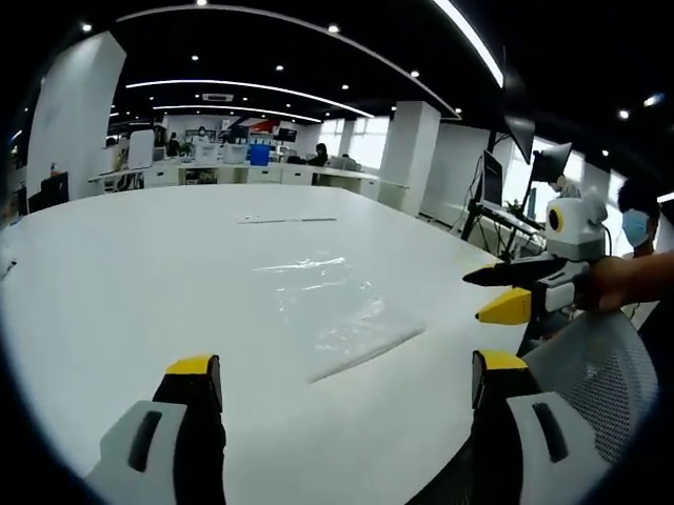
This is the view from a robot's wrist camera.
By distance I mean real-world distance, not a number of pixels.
Based on this photo, what's the distance between the point at (306, 380) and the point at (301, 231)?
Answer: It comes to 39.2cm.
How far back from the lens is the resealable bag at (322, 308)?
Answer: 28.4cm, roughly.
Measure the straight-line distance from the resealable bag at (322, 308) to the point at (440, 388).
Answer: About 17.6cm, straight-line.
30cm: is the point at (306, 380) farther than that from the camera?
Answer: No
Let me know the depth of the point at (213, 86).
Answer: Maybe 355.9cm.
